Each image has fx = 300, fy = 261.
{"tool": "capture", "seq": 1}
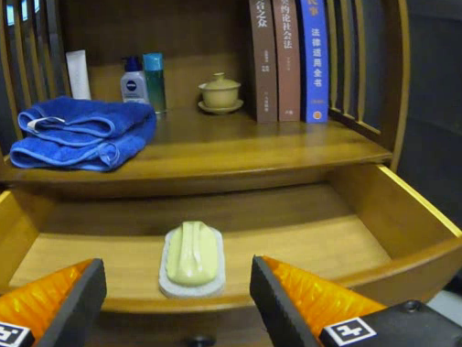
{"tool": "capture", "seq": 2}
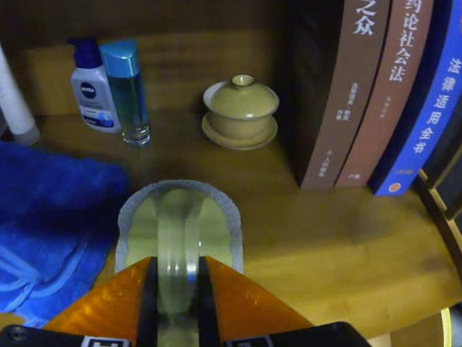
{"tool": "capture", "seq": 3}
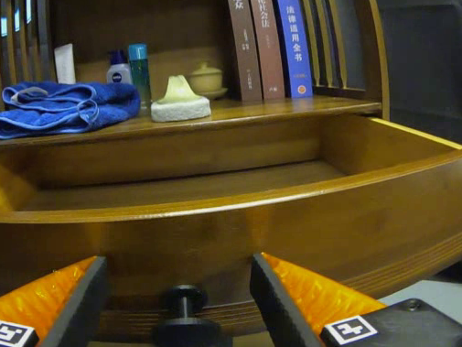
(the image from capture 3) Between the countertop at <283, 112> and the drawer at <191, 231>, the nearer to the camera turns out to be the drawer.
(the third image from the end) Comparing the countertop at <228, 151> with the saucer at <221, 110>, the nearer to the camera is the countertop.
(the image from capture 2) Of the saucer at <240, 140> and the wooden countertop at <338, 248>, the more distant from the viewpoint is the saucer.
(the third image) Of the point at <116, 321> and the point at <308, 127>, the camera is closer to the point at <116, 321>.
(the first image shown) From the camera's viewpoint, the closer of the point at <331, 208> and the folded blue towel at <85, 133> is the folded blue towel at <85, 133>.
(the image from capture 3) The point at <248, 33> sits 45 cm from the camera.
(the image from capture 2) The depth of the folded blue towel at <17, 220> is 18 cm.
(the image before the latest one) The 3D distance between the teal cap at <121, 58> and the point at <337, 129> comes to 21 cm.
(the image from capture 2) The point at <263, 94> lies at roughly 31 cm from the camera.
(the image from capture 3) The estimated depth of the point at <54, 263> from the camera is 13 cm.
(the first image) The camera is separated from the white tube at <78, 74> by 51 cm.
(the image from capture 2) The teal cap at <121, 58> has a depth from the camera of 24 cm.
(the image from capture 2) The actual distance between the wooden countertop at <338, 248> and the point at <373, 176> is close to 10 cm.
